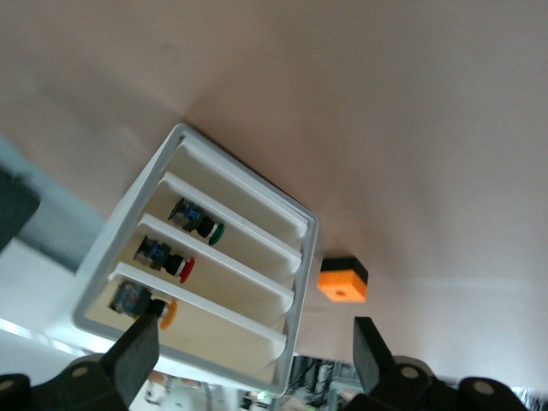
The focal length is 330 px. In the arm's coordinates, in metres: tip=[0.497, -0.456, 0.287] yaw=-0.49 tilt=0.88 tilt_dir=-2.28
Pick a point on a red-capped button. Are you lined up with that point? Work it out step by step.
Red-capped button: pixel (171, 261)
Spot straight below the gripper: (336, 41)
Gap right in the picture ≈ -0.175 m
Gap up in the picture ≈ -0.242 m
Picture right, in the arm's axes = (cos(yaw), sin(yaw)) = (cos(-0.49), sin(-0.49)) = (0.882, -0.471)
Picture up, in the arm's axes = (-sin(yaw), cos(yaw)) = (0.471, 0.882)
Move = gap right × picture right + gap up × picture up = -0.175 × (0.882, -0.471) + (-0.242) × (0.471, 0.882) = (-0.268, -0.131) m
Goal = tip + move = (0.497, -0.456) + (-0.268, -0.131) = (0.229, -0.587) m
Length of the move = √((-0.268)² + (-0.131)²) = 0.298 m
Lined up (within 0.02 m)? 0.298 ≥ 0.02, so no
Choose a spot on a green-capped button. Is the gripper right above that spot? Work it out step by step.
Green-capped button: pixel (202, 225)
Spot straight below the gripper: (336, 41)
Gap right in the picture ≈ -0.153 m
Gap up in the picture ≈ -0.237 m
Picture right, in the arm's axes = (cos(yaw), sin(yaw)) = (cos(-0.49), sin(-0.49)) = (0.882, -0.471)
Picture up, in the arm's axes = (-sin(yaw), cos(yaw)) = (0.471, 0.882)
Move = gap right × picture right + gap up × picture up = -0.153 × (0.882, -0.471) + (-0.237) × (0.471, 0.882) = (-0.247, -0.137) m
Goal = tip + move = (0.497, -0.456) + (-0.247, -0.137) = (0.250, -0.593) m
Length of the move = √((-0.247)² + (-0.137)²) = 0.282 m
Lined up (within 0.02 m)? 0.282 ≥ 0.02, so no
